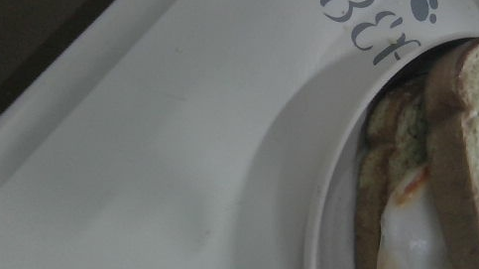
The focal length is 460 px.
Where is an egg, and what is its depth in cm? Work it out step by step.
Position in the image: (412, 255)
Opposite edges: (377, 261), (444, 244)
Span in pixels = sqrt((444 - 377)**2 + (261 - 244)**2) = 69 px
Real span ~ 2.8 cm
Depth = focal length * real span / span in pixels = 460 * 2.8 / 69 = 18.7 cm
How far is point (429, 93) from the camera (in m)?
0.197
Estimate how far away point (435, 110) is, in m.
0.194
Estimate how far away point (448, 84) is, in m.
0.190
